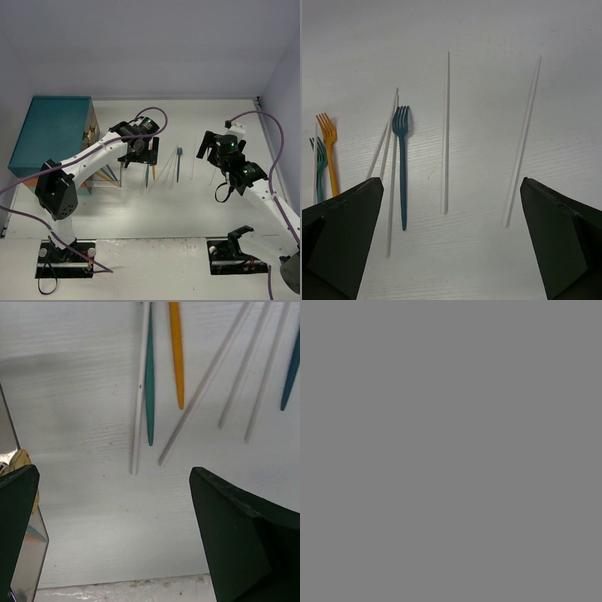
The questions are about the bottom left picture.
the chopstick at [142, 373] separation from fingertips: 12.0 cm.
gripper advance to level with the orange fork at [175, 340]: 12.7 cm.
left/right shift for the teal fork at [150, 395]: Right: 2.9 cm.
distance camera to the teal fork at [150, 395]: 24.8 cm.
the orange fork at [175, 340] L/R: Right.
